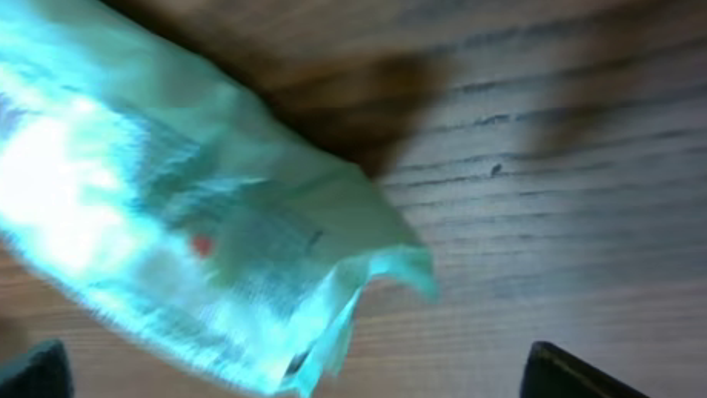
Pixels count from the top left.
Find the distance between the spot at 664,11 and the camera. 85mm
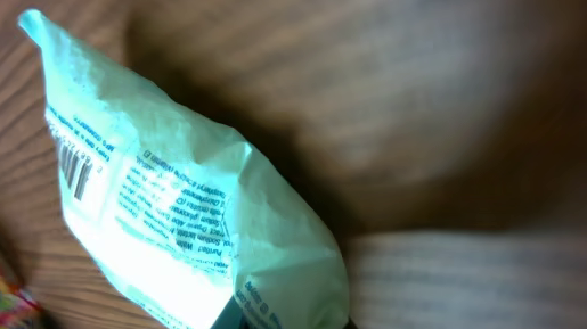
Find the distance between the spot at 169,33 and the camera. 112mm
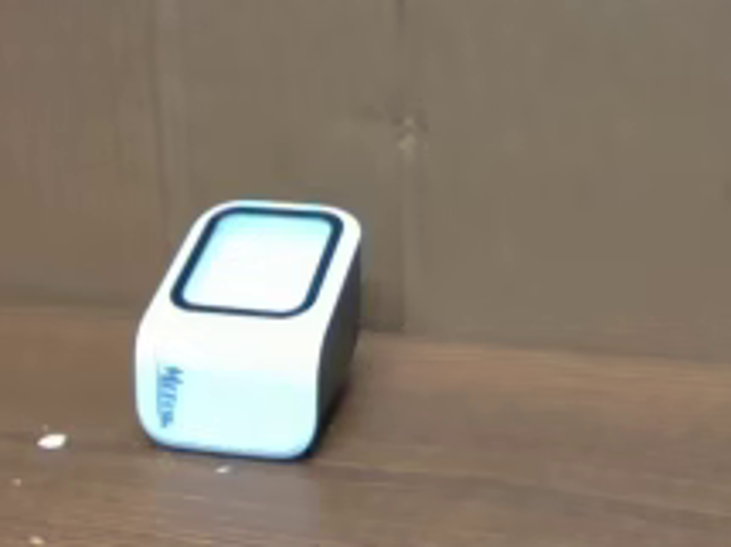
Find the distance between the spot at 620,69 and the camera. 580mm
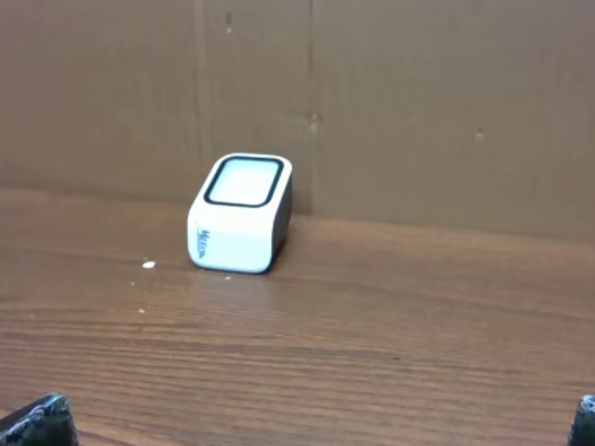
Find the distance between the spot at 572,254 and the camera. 548mm
